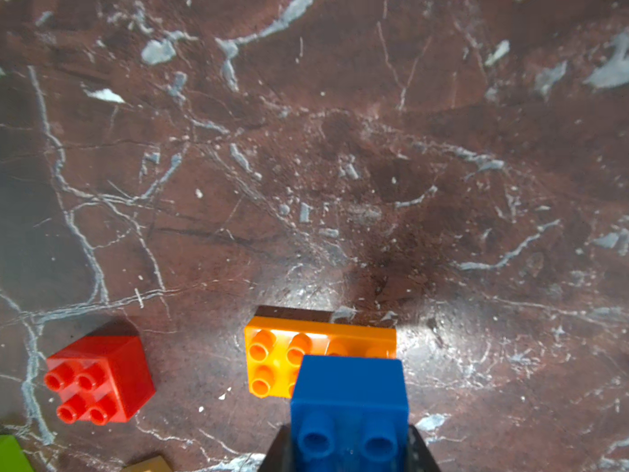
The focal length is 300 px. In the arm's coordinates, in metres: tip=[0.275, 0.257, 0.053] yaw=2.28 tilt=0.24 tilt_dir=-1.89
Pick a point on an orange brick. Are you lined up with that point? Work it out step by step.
Orange brick: pixel (279, 341)
Where the gripper would land: (348, 439)
Error right in the image ≈ -0.034 m
Error up in the image ≈ 0.012 m
Image right, in the arm's axes = (cos(yaw), sin(yaw)) = (cos(2.28), sin(2.28)) = (-0.651, 0.759)
Image up, in the arm's axes = (-sin(yaw), cos(yaw)) = (-0.759, -0.651)
Move = error right × image right + error up × image up = -0.034 × (-0.651, 0.759) + 0.012 × (-0.759, -0.651) = (0.013, -0.034) m
Target = tip + move = (0.275, 0.257) + (0.013, -0.034) = (0.288, 0.223) m
Distance to move = √(0.013² + (-0.034)²) = 0.036 m
Lined up (within 0.02 m)? 0.036 ≥ 0.02, so no
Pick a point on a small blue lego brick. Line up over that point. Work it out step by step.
Small blue lego brick: pixel (349, 404)
Where the gripper would land: (348, 439)
Error right in the image ≈ 0.001 m
Error up in the image ≈ 0.019 m
Image right, in the arm's axes = (cos(yaw), sin(yaw)) = (cos(2.28), sin(2.28)) = (-0.651, 0.759)
Image up, in the arm's axes = (-sin(yaw), cos(yaw)) = (-0.759, -0.651)
Move = error right × image right + error up × image up = 0.001 × (-0.651, 0.759) + 0.019 × (-0.759, -0.651) = (-0.015, -0.012) m
Target = tip + move = (0.275, 0.257) + (-0.015, -0.012) = (0.260, 0.245) m
Distance to move = √((-0.015)² + (-0.012)²) = 0.019 m
Lined up already (within 0.02 m)? 0.019 < 0.02, so yes
